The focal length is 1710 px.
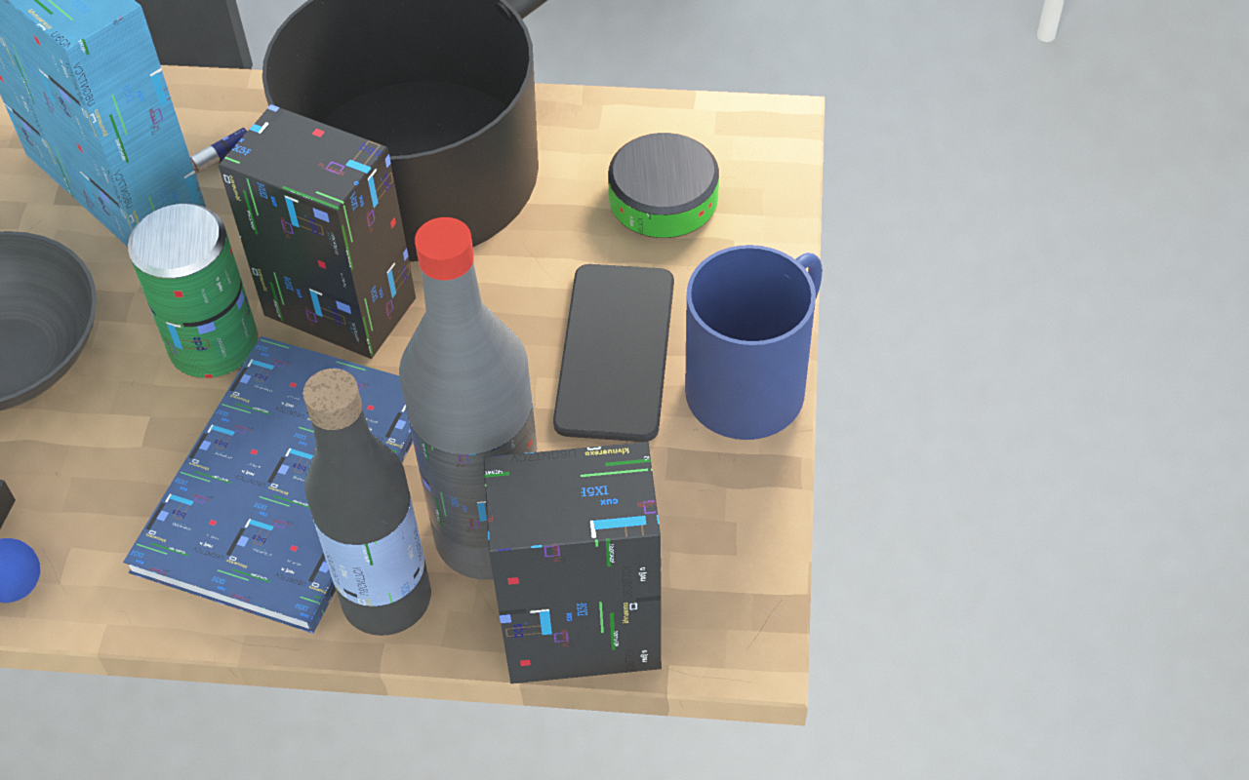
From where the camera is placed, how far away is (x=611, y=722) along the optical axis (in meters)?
2.022

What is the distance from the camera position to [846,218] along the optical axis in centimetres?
247.7

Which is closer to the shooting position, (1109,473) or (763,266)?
(763,266)

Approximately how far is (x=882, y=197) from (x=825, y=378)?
13.51 inches

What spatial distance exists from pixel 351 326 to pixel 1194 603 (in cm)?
129.0

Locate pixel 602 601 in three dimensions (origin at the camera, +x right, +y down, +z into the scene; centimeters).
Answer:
(-1.3, 12.5, 101.5)

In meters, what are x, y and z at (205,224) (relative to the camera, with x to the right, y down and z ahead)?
(-0.284, -0.112, 1.163)

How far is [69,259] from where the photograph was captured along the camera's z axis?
1249 mm

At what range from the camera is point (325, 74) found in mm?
1360

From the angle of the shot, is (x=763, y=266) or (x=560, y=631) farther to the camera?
(x=763, y=266)

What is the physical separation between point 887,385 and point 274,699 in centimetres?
89.5

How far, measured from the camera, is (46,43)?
1147 mm

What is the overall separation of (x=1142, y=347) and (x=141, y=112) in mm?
1541

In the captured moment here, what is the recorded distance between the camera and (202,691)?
2.056 m

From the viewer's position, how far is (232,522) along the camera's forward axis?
114.9cm

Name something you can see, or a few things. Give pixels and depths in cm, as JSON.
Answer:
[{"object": "bottle", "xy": [363, 512], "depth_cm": 99.8}, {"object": "can", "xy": [664, 184], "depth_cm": 129.4}]

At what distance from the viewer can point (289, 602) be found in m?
1.113

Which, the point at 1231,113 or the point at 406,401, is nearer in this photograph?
the point at 406,401
